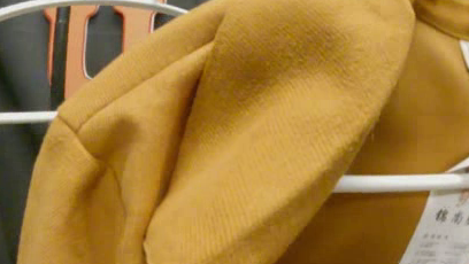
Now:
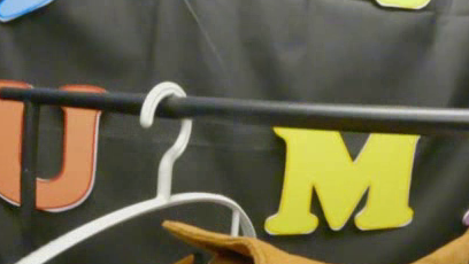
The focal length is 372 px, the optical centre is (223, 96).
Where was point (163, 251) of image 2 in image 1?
hidden
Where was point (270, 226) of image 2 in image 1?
hidden
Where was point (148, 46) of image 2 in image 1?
out of view
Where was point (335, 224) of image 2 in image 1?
hidden
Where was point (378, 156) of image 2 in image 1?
hidden
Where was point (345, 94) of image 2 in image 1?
out of view
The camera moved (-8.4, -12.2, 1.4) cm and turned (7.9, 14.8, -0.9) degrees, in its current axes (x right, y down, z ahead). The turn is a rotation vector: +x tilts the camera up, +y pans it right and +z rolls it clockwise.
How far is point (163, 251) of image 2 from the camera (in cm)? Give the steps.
Match in image 1: hidden, so can't triangulate
Depth by eye ~ 60.8 cm
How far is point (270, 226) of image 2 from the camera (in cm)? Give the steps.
Match in image 1: hidden, so can't triangulate
Depth by eye ~ 63.5 cm
